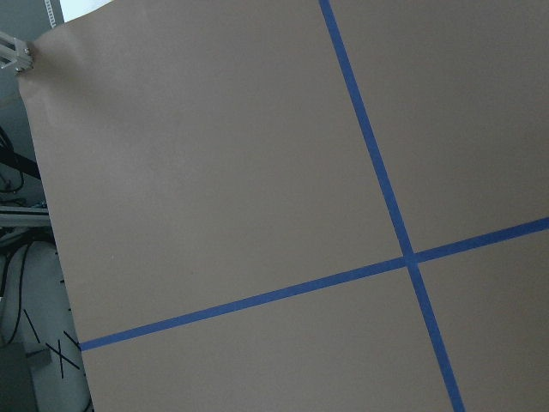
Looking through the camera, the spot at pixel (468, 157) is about 370 millimeters away.
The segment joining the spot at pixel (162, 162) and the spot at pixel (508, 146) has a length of 353 millimeters.
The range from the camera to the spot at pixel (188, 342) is 440 millimeters.
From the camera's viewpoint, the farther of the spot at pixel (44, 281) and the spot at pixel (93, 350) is the spot at pixel (44, 281).
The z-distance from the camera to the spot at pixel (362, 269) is 393 millimeters.
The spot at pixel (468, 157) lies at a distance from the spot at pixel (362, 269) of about 144 millimeters.
